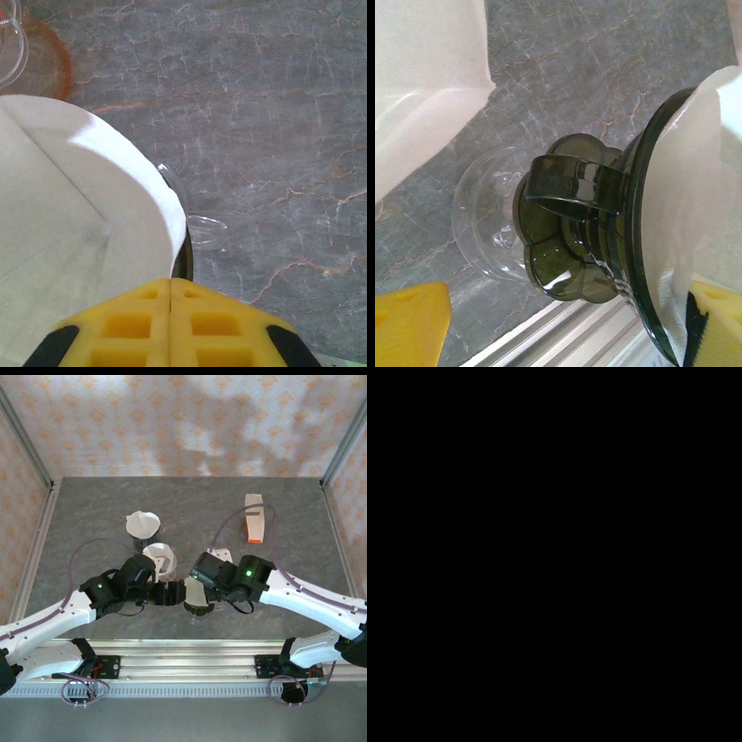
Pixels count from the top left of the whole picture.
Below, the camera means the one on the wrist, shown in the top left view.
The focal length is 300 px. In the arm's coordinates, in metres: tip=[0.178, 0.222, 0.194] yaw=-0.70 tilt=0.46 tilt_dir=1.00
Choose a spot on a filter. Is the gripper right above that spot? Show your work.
Filter: at (39, 229)
Spot straight below the gripper: (185, 219)
Gap right in the picture ~ -0.059 m
Gap up in the picture ~ 0.014 m, after correcting for the viewing angle (in raw pixels, the point is below the landing spot)
Picture right, in the arm's axes = (cos(yaw), sin(yaw)) = (cos(-0.70), sin(-0.70)) = (0.765, -0.644)
Picture up, in the arm's axes = (-sin(yaw), cos(yaw)) = (0.644, 0.765)
Move = gap right * picture right + gap up * picture up = -0.059 * (0.765, -0.644) + 0.014 * (0.644, 0.765) = (-0.036, 0.049) m
Target = tip + move = (0.178, 0.222) + (-0.036, 0.049) = (0.142, 0.271) m
Distance to move = sqrt((-0.036)**2 + 0.049**2) = 0.061 m
Lined up (within 0.02 m)? 0.061 >= 0.02, so no
